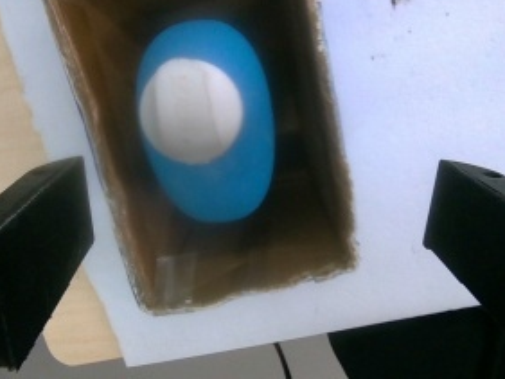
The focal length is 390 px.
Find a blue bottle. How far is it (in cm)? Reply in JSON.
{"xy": [205, 119], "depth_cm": 11.8}
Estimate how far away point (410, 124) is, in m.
0.30
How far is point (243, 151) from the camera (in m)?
0.14
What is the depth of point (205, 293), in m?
0.17
